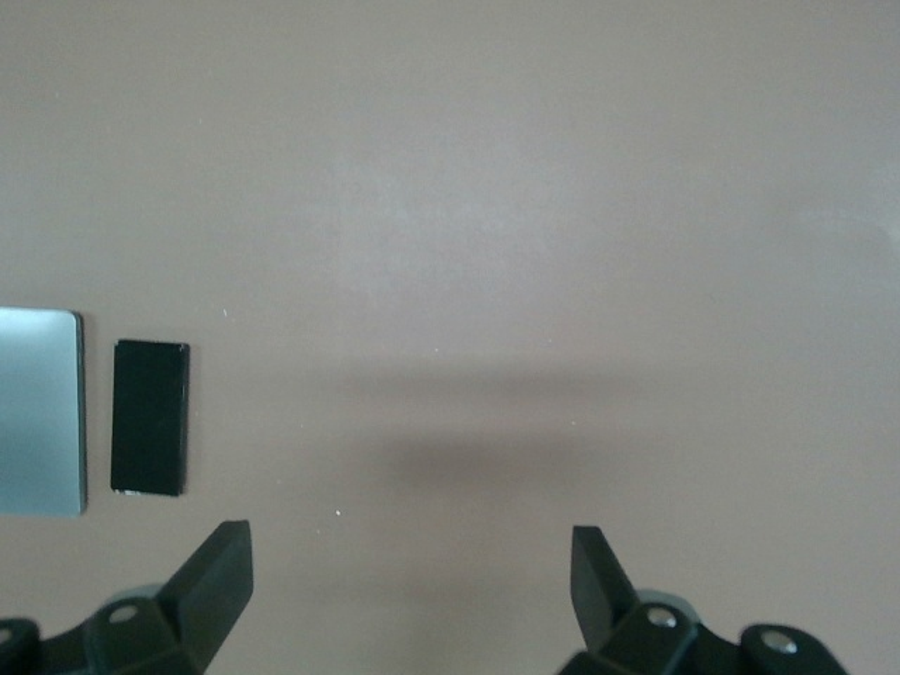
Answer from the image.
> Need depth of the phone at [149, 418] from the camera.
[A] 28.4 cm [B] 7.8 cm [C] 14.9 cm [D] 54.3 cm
[D] 54.3 cm
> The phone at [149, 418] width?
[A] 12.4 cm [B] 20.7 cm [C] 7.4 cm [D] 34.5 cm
[C] 7.4 cm
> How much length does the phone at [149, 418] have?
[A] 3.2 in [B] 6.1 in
[B] 6.1 in
